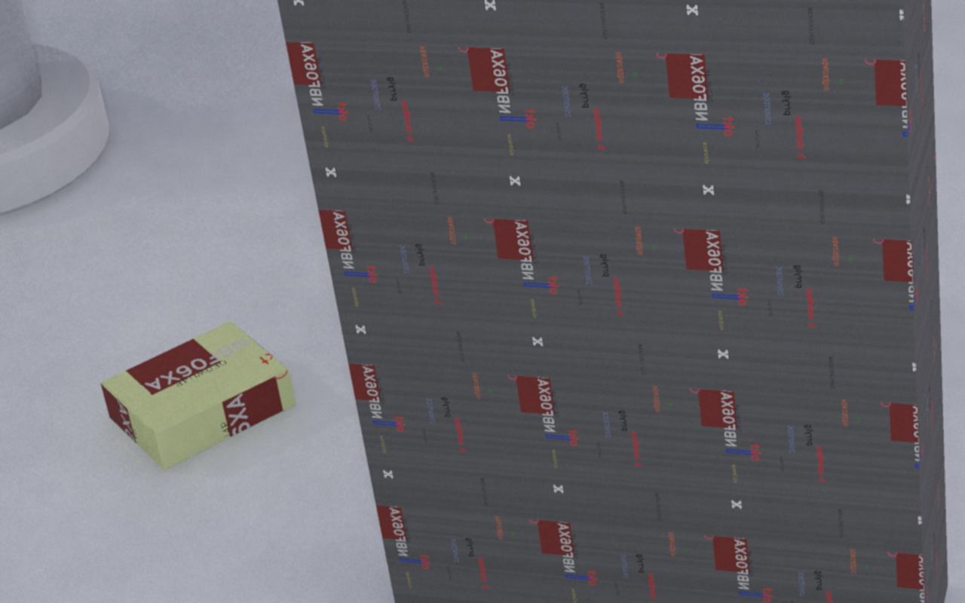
What's the actual width across the box near <197, 394>?
around 3.0 inches
Can you tell how far the box near <197, 394> is from the camera?
around 43.4 inches
